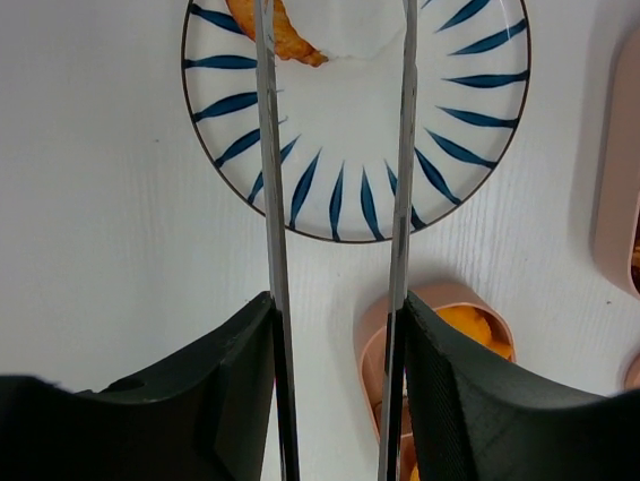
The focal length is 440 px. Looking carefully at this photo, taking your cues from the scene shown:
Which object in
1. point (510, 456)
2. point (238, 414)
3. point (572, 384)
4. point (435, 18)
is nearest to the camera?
point (510, 456)

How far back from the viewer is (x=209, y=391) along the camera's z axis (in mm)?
75

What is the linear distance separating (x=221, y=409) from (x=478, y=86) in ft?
0.831

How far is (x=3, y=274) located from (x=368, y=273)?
0.245 meters

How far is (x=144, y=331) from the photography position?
31.3 cm

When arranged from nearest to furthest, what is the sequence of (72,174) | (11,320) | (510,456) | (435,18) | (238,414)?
(510,456)
(238,414)
(435,18)
(72,174)
(11,320)

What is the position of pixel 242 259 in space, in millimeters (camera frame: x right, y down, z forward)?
(-52, 13, 301)

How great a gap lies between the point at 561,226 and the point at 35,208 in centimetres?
35.2

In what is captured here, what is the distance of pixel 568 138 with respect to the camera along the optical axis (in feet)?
0.936

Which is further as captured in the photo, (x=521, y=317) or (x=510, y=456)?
(x=521, y=317)

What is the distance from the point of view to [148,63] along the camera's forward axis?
265 millimetres

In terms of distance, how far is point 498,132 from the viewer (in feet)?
0.899

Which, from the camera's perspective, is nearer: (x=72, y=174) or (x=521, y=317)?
(x=72, y=174)

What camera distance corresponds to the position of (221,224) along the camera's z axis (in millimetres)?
294

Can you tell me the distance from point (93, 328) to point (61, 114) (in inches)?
5.67

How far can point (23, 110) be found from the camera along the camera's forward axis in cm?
27.0

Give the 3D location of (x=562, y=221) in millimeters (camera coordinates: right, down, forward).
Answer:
(169, -13, 301)

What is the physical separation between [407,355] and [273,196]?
16.4 centimetres

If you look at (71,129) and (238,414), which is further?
(71,129)

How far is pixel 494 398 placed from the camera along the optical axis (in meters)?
0.063

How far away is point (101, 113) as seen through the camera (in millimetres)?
272

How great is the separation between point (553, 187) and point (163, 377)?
0.291 m

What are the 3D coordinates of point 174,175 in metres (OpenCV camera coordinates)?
(-0.092, -0.041, 0.284)
